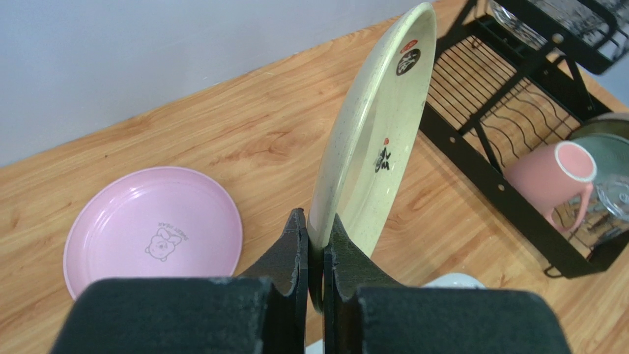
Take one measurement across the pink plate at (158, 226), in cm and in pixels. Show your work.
Physical size ≈ 19.6 cm
Opposite edges: (67, 239), (238, 215)
Size in the image = √((238 - 67)² + (239 - 215)²) = 173 px
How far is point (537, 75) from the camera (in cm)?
59.0
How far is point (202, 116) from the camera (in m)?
0.496
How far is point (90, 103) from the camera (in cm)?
42.1
